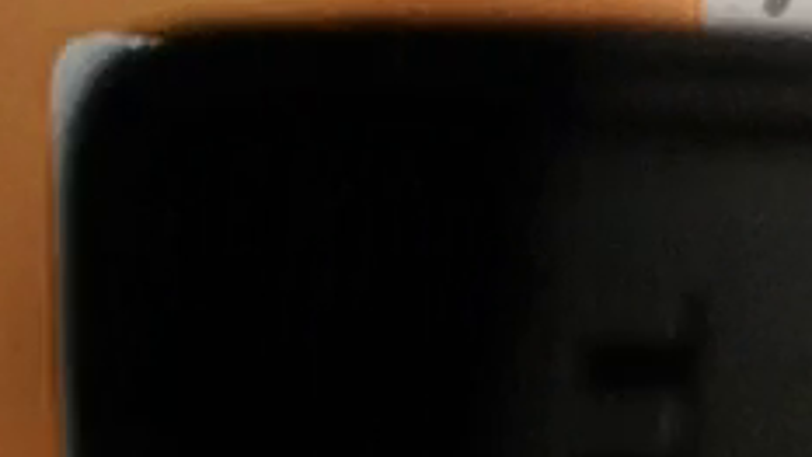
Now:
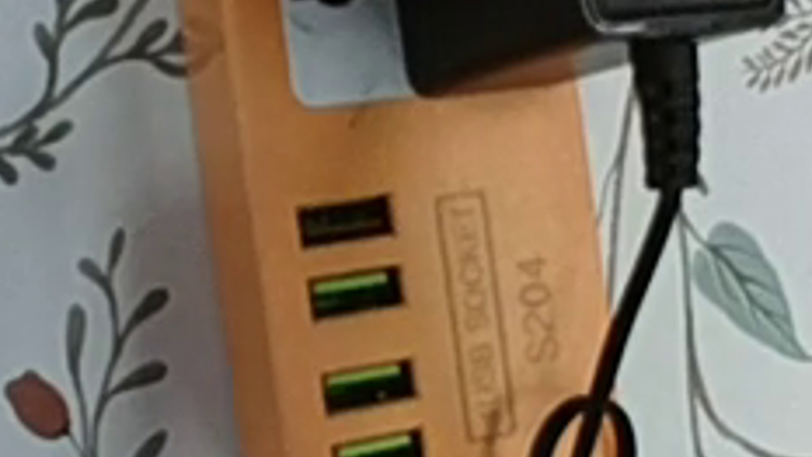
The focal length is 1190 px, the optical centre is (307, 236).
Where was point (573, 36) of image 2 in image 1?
moved
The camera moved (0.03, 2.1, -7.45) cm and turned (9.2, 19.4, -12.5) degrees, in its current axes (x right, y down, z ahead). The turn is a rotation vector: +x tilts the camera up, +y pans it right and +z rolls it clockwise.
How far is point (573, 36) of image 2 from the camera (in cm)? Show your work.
Same point in image 1: it moved, so can't triangulate
Depth: about 11.2 cm
